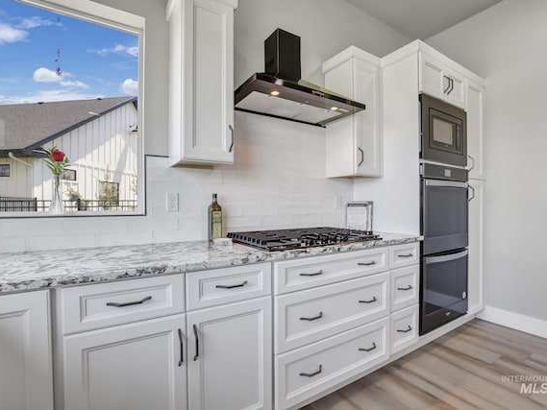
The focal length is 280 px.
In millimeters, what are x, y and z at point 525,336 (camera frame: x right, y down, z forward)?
(2157, 1131, 2512)

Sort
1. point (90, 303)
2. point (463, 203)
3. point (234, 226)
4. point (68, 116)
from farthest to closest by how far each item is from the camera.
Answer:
point (463, 203) → point (234, 226) → point (68, 116) → point (90, 303)

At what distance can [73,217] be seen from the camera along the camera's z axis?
4.89 feet

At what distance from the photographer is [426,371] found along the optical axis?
6.53 ft

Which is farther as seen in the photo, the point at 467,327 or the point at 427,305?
the point at 467,327

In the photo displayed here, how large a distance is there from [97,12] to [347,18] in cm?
216

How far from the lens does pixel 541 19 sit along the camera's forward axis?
253cm

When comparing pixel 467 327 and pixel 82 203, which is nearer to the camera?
pixel 82 203

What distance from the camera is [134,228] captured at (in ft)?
5.39

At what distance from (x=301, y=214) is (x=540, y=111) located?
225 centimetres

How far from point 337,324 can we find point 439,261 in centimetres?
116

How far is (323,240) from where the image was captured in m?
1.70

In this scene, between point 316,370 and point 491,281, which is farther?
point 491,281

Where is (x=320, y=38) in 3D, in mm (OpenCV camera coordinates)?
(413, -1474, 2525)

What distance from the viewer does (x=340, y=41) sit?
8.76 ft

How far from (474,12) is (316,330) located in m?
3.43

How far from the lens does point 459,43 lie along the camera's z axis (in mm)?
3079

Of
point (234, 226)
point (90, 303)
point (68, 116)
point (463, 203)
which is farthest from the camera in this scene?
point (463, 203)

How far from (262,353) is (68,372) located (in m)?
0.79

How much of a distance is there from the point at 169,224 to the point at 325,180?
4.61 feet

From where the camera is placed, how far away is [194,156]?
1555mm

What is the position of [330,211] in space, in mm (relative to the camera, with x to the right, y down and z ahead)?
(507, 61, 2573)

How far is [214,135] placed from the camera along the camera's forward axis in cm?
163
